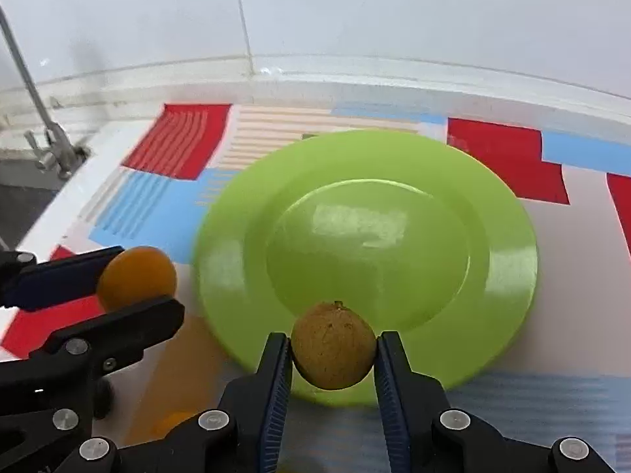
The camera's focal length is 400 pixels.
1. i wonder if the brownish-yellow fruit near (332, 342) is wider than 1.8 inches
Nope.
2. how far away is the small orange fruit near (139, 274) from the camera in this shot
6.0 inches.
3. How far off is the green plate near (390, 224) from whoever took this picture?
The depth is 10.6 inches.
